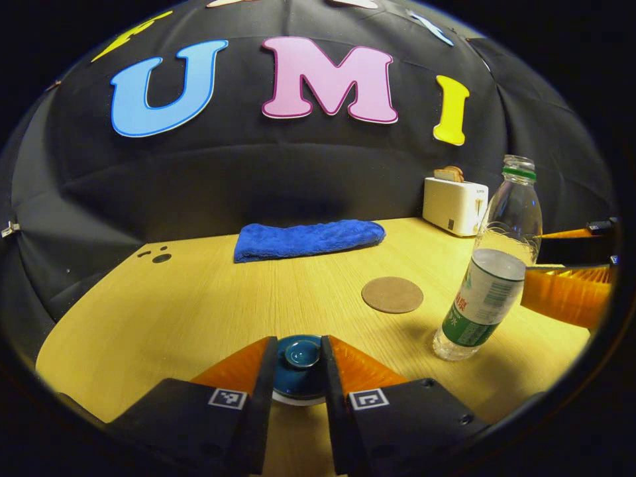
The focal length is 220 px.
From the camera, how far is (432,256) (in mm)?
426

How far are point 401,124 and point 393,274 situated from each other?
477 millimetres

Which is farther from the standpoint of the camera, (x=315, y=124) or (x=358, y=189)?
(x=358, y=189)

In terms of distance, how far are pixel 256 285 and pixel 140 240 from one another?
511mm

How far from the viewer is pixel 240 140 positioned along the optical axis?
1.489 ft

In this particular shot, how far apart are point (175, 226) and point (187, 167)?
0.708ft

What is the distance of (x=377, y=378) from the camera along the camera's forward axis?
8.1cm

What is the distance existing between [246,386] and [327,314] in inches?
8.43

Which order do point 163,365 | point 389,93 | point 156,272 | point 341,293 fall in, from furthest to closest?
point 389,93 > point 156,272 > point 341,293 > point 163,365

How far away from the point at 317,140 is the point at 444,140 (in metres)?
0.436

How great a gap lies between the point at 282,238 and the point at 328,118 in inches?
14.82

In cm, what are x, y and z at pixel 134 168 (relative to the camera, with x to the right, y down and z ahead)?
(-49.2, -22.4, 39.2)

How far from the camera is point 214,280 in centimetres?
37.5

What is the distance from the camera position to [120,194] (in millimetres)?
415

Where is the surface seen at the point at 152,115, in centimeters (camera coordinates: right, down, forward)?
(-39.6, -35.5, 32.1)

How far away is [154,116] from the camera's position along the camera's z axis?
1.071ft

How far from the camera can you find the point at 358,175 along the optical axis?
22.81 inches

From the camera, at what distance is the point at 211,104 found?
37.4 cm

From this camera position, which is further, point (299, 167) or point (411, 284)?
point (299, 167)

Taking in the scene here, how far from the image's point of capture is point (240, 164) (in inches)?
19.37

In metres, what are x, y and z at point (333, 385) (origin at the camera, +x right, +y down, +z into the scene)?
(0.009, 0.077, 0.077)

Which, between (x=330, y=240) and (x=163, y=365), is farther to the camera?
(x=330, y=240)

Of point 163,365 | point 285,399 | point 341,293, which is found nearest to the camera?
point 285,399
